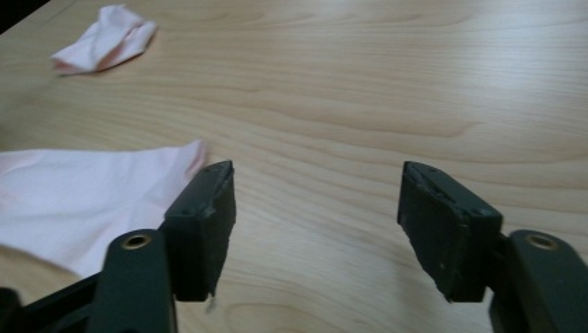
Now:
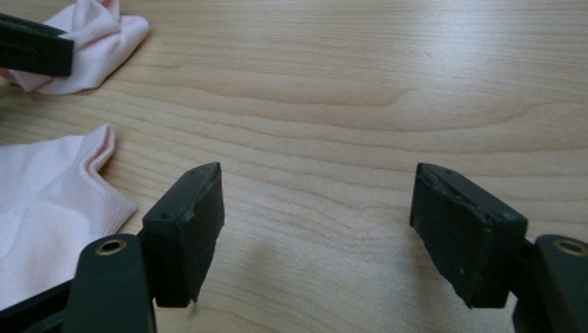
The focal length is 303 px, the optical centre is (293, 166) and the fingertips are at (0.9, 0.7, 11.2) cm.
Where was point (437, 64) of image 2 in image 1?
[507, 99]
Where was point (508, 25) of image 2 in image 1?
[578, 63]
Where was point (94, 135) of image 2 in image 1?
[188, 148]
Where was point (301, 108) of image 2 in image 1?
[371, 135]
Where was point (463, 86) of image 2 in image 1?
[534, 122]
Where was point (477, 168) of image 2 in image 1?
[546, 202]
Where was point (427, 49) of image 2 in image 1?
[496, 84]
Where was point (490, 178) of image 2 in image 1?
[559, 213]
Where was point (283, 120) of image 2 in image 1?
[354, 144]
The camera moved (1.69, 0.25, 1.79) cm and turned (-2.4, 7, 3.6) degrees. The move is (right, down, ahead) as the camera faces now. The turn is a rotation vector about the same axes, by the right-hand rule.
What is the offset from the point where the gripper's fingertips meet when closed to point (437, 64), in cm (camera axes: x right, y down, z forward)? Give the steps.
Match in image 1: (507, 99)
Lens distortion: small
With the camera's turn undone = (507, 99) rotated by (2.4, -7, -3.6) degrees = (453, 80)
Disparity in x = 453 - 437 = 16 px
Pixels from centre = 453 - 293 = 160 px
Depth = (focal length * move right - pixels from centre * move ahead) / disparity = (303 * 1.69 - 160 * 1.79) / 16 = (512.07 - 286.4) / 16 = 225.67 / 16 = 14.1 cm
Right of the camera = (x - centre x) * depth / focal length = (437 - 293) * 14.1 / 303 = 6.7 cm
Down from the camera = (y - centre y) * depth / focal length = (64 - 166) * 14.1 / 303 = -4.7 cm
From the fingertips = (right, down, depth) - fingertips = (6.7, -4.7, 14.1) - (0.9, 0.7, 11.2) = (5.8, -5.4, 2.9) cm
Is that point where the fingertips would close? no
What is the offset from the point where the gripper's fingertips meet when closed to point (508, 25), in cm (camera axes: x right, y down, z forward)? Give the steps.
Match in image 1: (578, 63)
Lens distortion: small
With the camera's turn undone = (578, 63) rotated by (2.4, -7, -3.6) degrees = (512, 44)
Disparity in y = 44 - 25 = 19 px
Pixels from centre = 44 - 166 = -122 px
Depth = (focal length * move down - pixels from centre * move ahead) / disparity = (303 * 0.25 - (-122) * 1.79) / 19 = (75.75 - (-218.38)) / 19 = 294.13 / 19 = 15.5 cm
Right of the camera = (x - centre x) * depth / focal length = (508 - 293) * 15.5 / 303 = 11.0 cm
Down from the camera = (y - centre y) * depth / focal length = (25 - 166) * 15.5 / 303 = -7.2 cm
From the fingertips = (right, down, depth) - fingertips = (11.0, -7.2, 15.5) - (0.9, 0.7, 11.2) = (10.1, -7.9, 4.3) cm
Is that point where the fingertips would close? no
